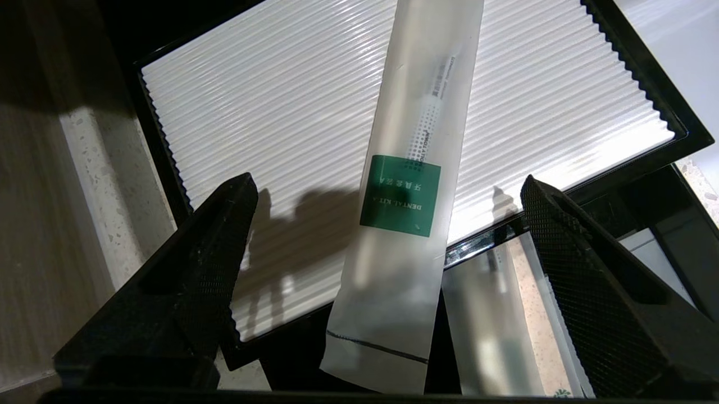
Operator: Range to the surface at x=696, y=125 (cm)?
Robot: Somewhere near 14.4 centimetres.
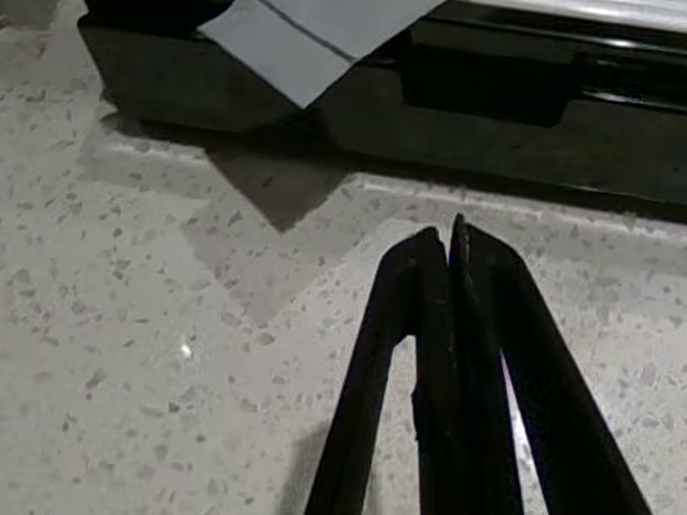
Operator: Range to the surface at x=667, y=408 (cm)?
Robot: Somewhere near 24.9 centimetres.
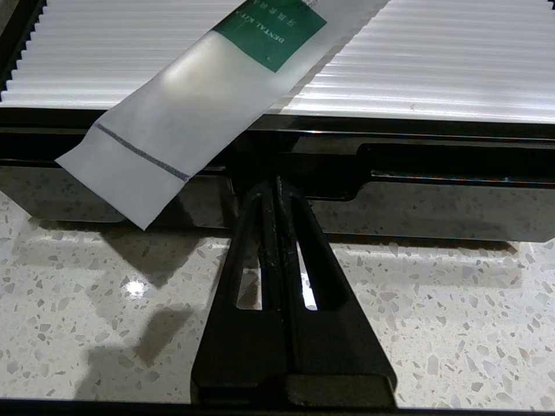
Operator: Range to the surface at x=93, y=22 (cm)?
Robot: Somewhere near 13.0 centimetres.
